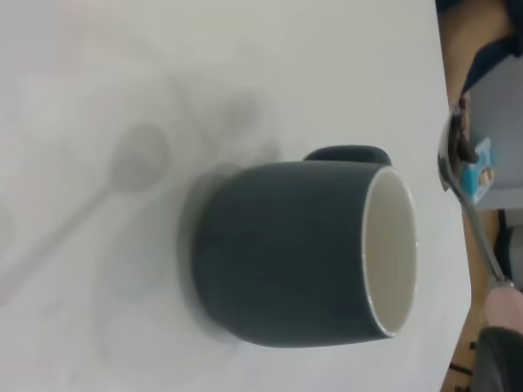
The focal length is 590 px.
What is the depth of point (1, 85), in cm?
19.9
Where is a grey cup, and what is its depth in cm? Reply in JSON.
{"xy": [288, 249], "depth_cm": 24.9}
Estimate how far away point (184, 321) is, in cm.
27.4
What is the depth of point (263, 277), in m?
0.255
